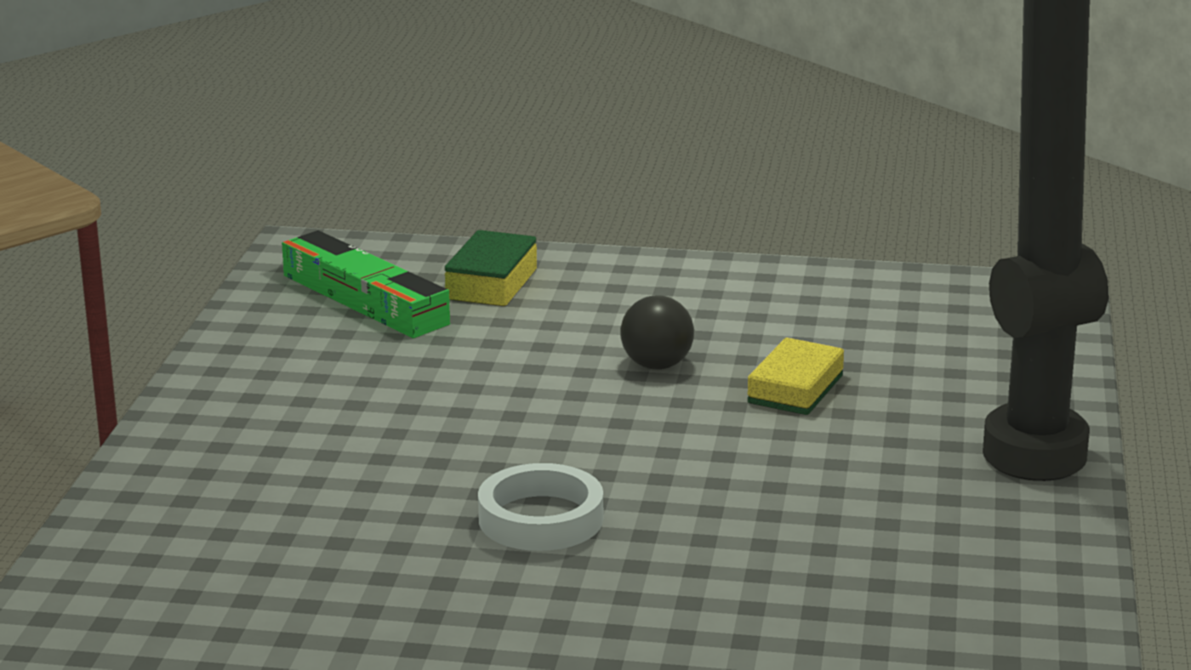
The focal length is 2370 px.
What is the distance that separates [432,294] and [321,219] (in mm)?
2189

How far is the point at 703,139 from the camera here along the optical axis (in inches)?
185.83

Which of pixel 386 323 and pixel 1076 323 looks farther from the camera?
pixel 386 323

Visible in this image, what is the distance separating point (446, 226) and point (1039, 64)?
2566mm

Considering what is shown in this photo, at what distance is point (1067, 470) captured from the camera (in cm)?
194.1

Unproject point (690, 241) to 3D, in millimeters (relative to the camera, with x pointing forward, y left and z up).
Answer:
(4252, -170, 169)

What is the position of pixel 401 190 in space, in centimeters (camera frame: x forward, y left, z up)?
(448.0, 36.7, 27.2)

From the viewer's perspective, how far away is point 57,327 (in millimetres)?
3932

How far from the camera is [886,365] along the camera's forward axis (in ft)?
7.030

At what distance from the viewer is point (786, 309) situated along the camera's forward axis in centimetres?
225.3

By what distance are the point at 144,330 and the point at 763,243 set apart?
43.52 inches

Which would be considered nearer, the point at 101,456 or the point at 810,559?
the point at 810,559

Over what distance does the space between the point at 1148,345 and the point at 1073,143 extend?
2074 millimetres

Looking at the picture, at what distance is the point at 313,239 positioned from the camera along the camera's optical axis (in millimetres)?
2320

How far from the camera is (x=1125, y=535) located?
1.864 meters

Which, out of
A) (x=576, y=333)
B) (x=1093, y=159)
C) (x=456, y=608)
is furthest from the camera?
(x=1093, y=159)

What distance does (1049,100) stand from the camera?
6.019 feet

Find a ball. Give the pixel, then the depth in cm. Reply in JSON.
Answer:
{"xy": [657, 332], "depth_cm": 209.6}
